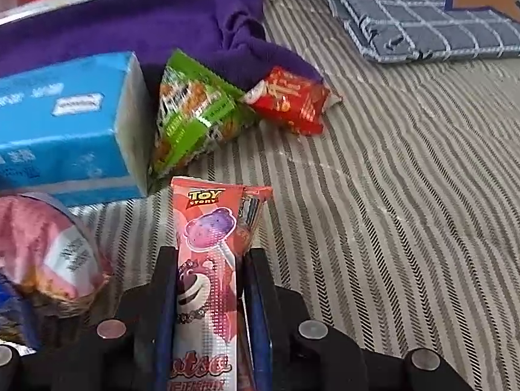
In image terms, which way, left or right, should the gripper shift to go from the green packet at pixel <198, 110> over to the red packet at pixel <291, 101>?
Right
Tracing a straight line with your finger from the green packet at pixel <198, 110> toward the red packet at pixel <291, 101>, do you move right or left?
Right
